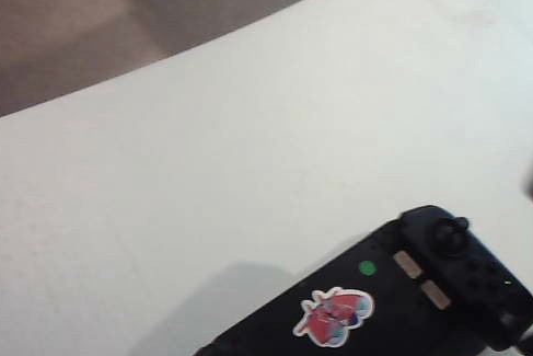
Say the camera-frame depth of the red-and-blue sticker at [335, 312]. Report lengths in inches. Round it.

12 in

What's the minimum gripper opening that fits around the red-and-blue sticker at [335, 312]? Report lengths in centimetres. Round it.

4 cm

